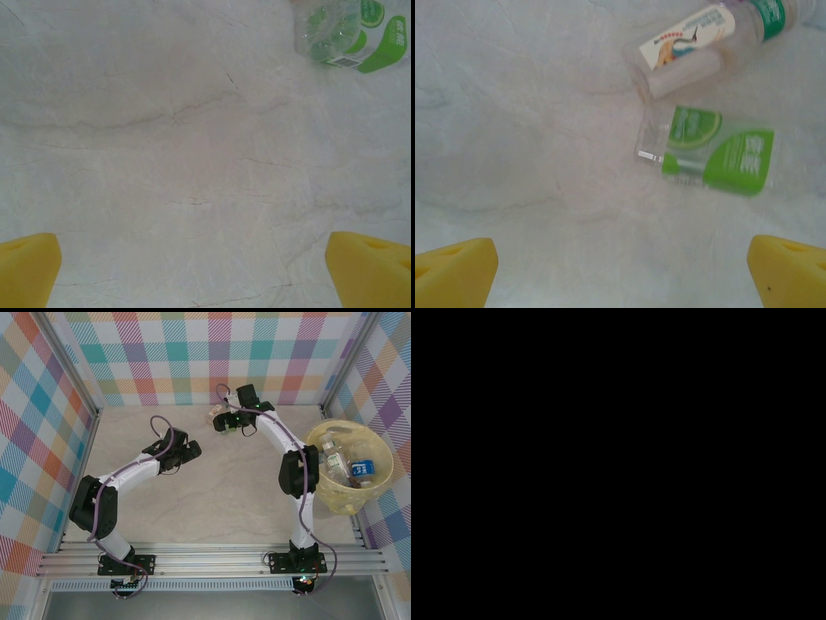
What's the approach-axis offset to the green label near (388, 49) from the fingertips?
Approximately 20 cm.
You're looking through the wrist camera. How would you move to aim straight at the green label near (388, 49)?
19 cm to the right and 4 cm up to line up with the green label near (388, 49).
